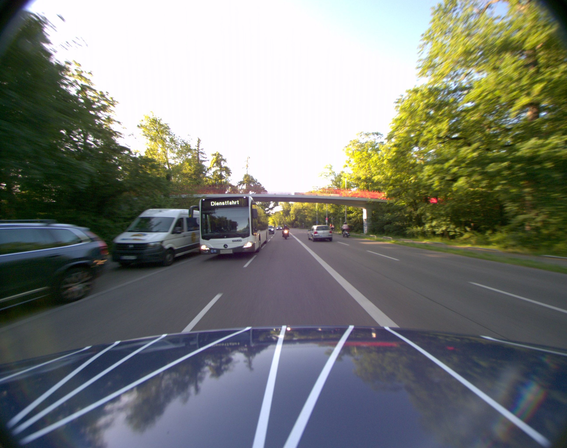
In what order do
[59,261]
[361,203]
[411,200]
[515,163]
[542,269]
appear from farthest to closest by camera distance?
[361,203] → [411,200] → [515,163] → [542,269] → [59,261]

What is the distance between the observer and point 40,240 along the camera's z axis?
13.1ft

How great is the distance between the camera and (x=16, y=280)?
347 cm

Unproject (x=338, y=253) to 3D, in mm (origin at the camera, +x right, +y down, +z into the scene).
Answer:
(2928, 1457, 10780)

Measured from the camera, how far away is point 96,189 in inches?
389

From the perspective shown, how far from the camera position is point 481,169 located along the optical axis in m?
9.51

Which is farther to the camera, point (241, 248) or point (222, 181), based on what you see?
point (222, 181)

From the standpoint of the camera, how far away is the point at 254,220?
940cm

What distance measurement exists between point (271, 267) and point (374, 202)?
26.8m

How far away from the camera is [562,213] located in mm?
8799

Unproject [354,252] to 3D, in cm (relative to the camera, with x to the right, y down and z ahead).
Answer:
(375, 144, 1072)

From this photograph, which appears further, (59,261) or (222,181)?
(222,181)

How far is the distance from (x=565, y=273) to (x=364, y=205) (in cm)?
2565

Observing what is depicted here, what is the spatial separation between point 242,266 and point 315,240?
30.9 feet

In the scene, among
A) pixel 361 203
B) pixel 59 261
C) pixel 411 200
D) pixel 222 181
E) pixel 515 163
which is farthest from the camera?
pixel 222 181

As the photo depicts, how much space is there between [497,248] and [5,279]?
18.8 meters

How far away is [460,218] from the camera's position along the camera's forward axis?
19217mm

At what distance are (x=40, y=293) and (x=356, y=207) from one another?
1487 inches

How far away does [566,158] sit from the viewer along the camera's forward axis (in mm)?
7728

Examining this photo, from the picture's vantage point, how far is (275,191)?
3202 cm

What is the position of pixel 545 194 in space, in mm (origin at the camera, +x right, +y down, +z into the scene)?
(11015, -1359, 8417)

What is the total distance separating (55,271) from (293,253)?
8763 mm
